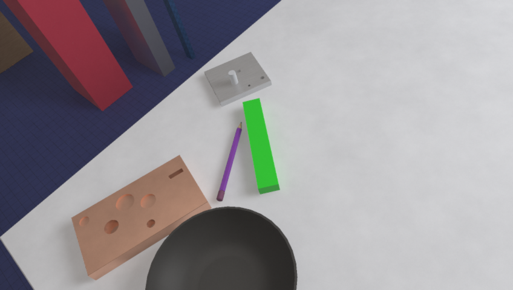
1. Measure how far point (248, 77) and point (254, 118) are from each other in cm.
10.8
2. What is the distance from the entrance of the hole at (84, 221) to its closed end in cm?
0.3
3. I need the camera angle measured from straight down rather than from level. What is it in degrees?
38
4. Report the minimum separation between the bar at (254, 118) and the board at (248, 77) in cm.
2.6
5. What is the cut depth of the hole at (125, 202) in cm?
0.4
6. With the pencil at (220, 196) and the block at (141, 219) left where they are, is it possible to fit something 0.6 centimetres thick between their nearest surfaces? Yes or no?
yes
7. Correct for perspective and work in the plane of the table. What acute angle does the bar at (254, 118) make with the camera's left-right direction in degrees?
81
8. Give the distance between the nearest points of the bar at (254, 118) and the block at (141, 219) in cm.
7.3
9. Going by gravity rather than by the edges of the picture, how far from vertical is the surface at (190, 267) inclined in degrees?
61
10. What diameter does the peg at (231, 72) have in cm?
1.2
